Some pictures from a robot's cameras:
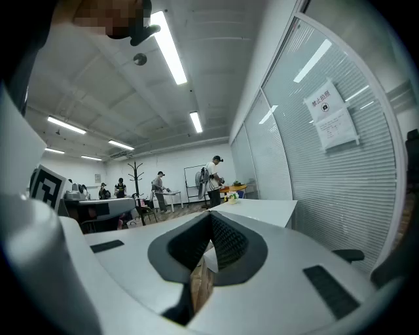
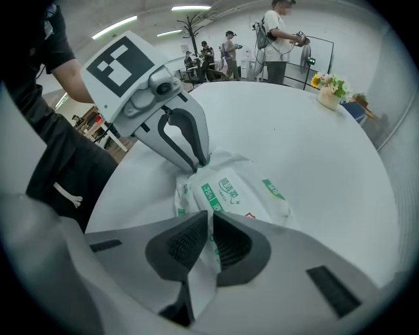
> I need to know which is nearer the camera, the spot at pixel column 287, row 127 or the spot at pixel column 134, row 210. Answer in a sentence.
In this photo, of the spot at pixel column 287, row 127 and the spot at pixel column 134, row 210, the one closer to the camera is the spot at pixel column 134, row 210.
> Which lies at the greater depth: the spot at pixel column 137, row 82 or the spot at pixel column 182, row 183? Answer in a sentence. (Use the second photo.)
Of the pair the spot at pixel column 137, row 82 and the spot at pixel column 182, row 183, the one farther out is the spot at pixel column 182, row 183.
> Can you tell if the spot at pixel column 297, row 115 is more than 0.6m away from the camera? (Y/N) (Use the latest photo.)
N
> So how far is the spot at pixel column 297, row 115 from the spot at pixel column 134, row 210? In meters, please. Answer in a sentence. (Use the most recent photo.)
The distance separating the spot at pixel column 297, row 115 and the spot at pixel column 134, row 210 is roughly 0.53m.
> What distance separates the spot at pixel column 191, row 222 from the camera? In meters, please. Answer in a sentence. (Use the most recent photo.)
The spot at pixel column 191, row 222 has a depth from the camera of 0.08m.
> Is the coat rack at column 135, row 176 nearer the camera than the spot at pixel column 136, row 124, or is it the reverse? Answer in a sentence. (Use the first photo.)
Comparing the coat rack at column 135, row 176 with the spot at pixel column 136, row 124, the nearer to the camera is the coat rack at column 135, row 176.
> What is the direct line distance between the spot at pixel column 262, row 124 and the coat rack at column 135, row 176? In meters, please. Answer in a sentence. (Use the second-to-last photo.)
As the crow flies, the spot at pixel column 262, row 124 to the coat rack at column 135, row 176 is 2.89m.
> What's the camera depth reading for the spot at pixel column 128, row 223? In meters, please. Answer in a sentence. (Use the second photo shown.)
The photo places the spot at pixel column 128, row 223 at a depth of 0.16m.
